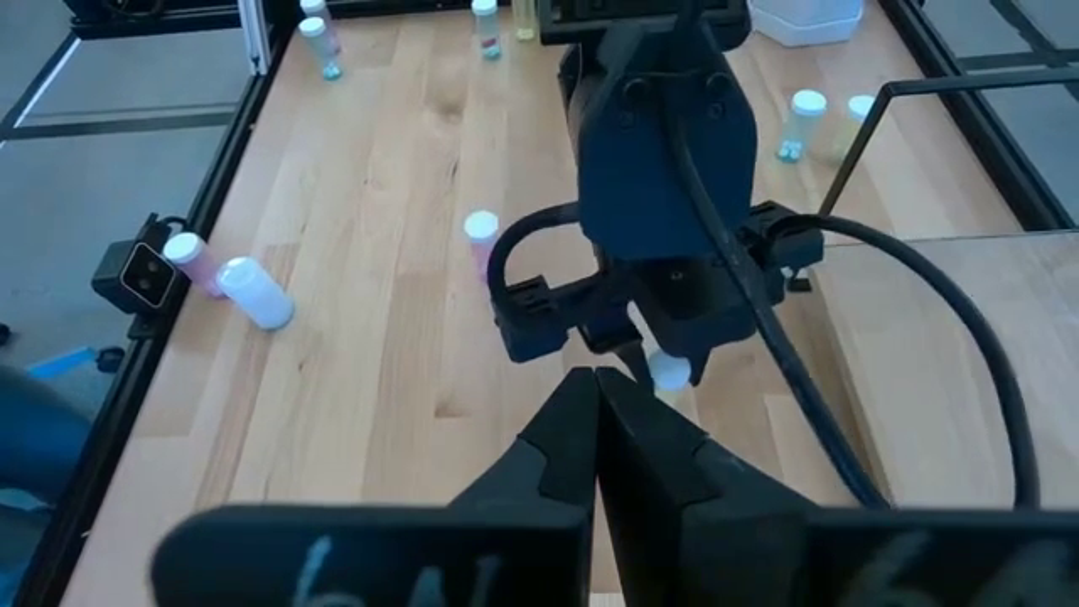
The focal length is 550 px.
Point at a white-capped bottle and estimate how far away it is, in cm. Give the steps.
Location: (248, 285)
Endpoints: (227, 264), (285, 322)
Size in pixels = √((285 − 227)² + (322 − 264)²) = 82 px
True size ≈ 6.5 cm
Depth = focal length × true size ÷ size in pixels = 550 × 6.5 ÷ 82 = 43.6 cm
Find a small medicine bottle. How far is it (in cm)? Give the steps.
Location: (806, 102)
Endpoints: (791, 162), (813, 91)
Size in pixels = √((813 − 791)² + (162 − 91)²) = 74 px
True size ≈ 6.6 cm
Depth = focal length × true size ÷ size in pixels = 550 × 6.6 ÷ 74 = 49.1 cm
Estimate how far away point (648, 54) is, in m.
0.171
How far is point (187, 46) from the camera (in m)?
2.254
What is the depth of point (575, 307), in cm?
28.6
